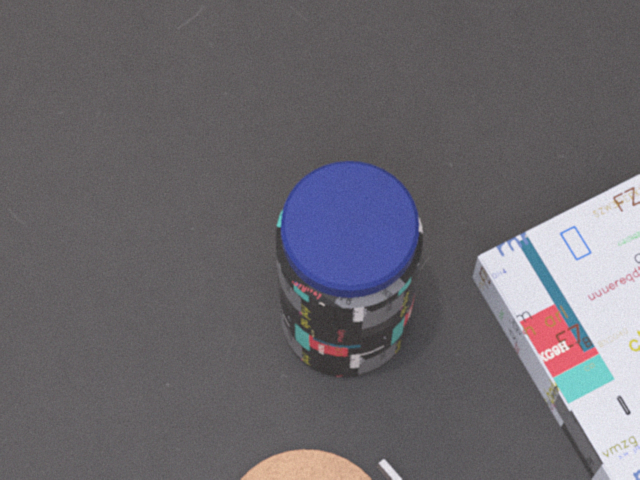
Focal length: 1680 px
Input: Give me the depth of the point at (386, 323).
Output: 33.0 in
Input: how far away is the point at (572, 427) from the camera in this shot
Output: 34.9 in
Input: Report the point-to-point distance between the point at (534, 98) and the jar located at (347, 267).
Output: 9.5 in
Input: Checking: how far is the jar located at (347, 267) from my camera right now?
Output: 30.9 in
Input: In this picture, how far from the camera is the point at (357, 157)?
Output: 37.9 in
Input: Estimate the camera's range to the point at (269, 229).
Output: 37.3 in
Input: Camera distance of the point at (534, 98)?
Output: 38.5 in
